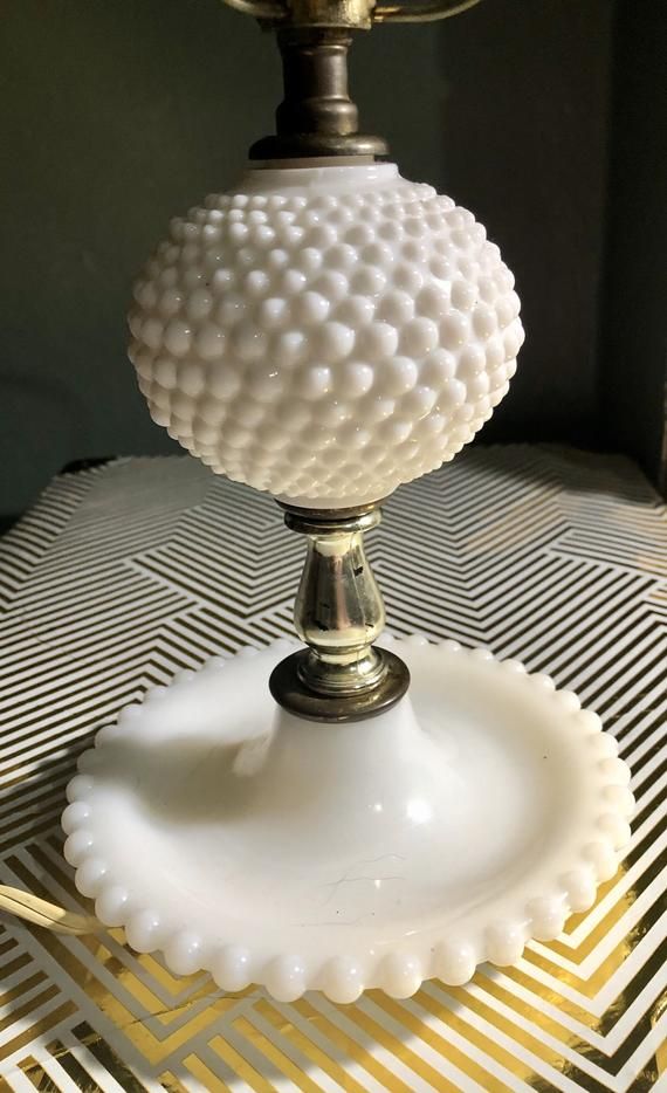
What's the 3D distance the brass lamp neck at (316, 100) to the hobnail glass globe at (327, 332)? Around 7.9cm.
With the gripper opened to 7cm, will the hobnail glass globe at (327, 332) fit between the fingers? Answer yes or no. no
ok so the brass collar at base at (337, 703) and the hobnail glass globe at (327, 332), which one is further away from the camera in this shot I think the brass collar at base.
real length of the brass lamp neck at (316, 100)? 3.7cm or so.
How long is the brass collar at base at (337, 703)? It comes to about 4.3cm.
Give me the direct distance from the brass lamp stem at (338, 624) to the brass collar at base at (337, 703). 2.5cm
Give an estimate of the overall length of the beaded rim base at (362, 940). 16.7cm end to end.
